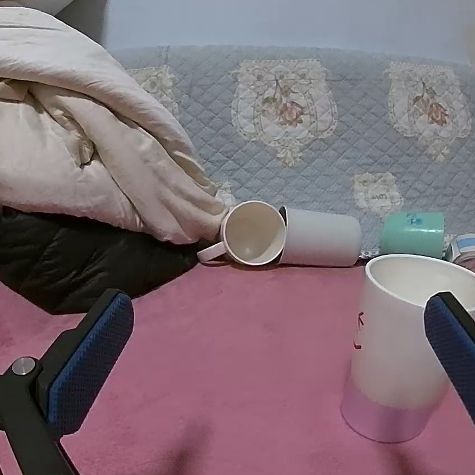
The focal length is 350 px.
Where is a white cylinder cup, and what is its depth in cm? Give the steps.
Pixel: (323, 236)
Opposite edges: (319, 266), (324, 212)
Size in pixels = sqrt((324 - 319)^2 + (266 - 212)^2) = 54 px
Actual size ≈ 7.3 cm
Depth = focal length * actual size / size in pixels = 350 * 7.3 / 54 = 47.3 cm
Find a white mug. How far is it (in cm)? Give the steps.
Pixel: (255, 233)
Opposite edges: (240, 263), (245, 201)
Size in pixels = sqrt((245 - 240)^2 + (263 - 201)^2) = 62 px
Actual size ≈ 7.9 cm
Depth = focal length * actual size / size in pixels = 350 * 7.9 / 62 = 44.6 cm
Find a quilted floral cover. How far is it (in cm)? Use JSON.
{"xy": [390, 120], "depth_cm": 61.9}
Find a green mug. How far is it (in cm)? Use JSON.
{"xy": [412, 230], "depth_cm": 45.3}
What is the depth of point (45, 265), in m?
0.275
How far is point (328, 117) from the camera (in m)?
0.616
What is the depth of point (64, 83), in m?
0.314
